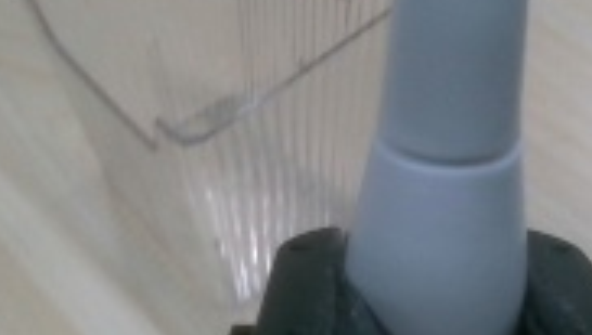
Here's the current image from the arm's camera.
Camera distance of the wand at x=434, y=219, in cm? No need to be exact. Answer: 8 centimeters
Distance of point x=144, y=79 from the lens, in cm? No need to be exact. Answer: 32 centimeters
Does point x=300, y=76 or point x=268, y=333 sit farther from the camera? Answer: Point x=300, y=76
Estimate depth: point x=125, y=76. (in cm) No need to be exact. Answer: 31 centimeters
Which has the lower depth value, point x=134, y=294 or point x=281, y=95? Answer: Point x=281, y=95
